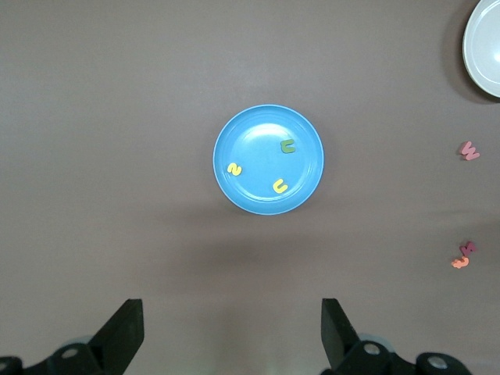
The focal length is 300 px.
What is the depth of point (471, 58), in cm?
52.3
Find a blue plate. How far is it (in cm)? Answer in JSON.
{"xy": [268, 151], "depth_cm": 55.7}
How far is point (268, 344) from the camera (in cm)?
63.4
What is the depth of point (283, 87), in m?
0.541
